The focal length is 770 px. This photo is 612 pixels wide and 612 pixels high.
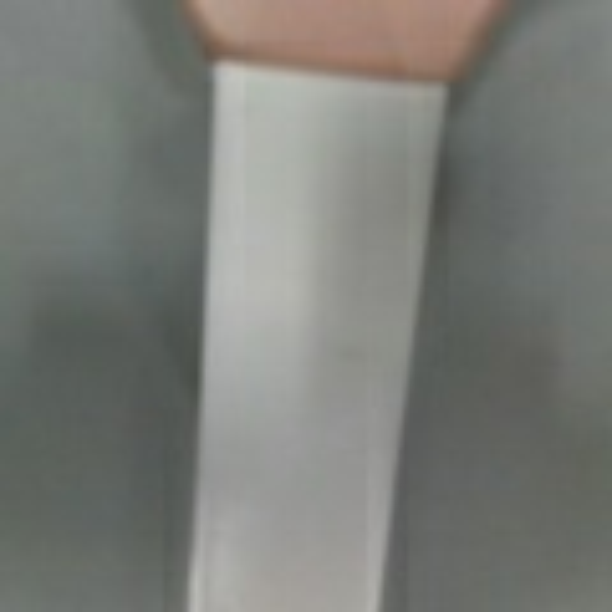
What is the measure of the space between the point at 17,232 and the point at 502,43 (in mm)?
71

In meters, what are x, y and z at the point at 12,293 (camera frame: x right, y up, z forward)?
(-0.045, 0.005, 0.111)

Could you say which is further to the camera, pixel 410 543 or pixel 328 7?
pixel 410 543

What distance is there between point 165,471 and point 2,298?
35 mm

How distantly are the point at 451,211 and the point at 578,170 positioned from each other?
18 mm

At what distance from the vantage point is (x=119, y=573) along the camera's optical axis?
0.122m

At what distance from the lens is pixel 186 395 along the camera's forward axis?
0.116 meters

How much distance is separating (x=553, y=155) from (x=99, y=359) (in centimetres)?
7.1

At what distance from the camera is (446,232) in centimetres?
11.0

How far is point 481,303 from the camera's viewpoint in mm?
113

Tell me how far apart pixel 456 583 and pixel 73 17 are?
99mm

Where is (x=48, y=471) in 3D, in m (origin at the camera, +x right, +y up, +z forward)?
(-0.043, -0.021, 0.118)

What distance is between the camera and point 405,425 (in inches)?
4.63

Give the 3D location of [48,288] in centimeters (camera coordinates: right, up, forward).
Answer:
(-4.0, 0.6, 11.1)

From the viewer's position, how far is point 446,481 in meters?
0.120

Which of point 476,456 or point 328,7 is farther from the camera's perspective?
point 476,456

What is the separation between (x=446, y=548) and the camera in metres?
0.123

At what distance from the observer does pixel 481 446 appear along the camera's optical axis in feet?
0.389

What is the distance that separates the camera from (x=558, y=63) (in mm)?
104

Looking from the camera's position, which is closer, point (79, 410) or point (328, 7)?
point (328, 7)

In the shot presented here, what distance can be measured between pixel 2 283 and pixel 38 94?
1.05 inches
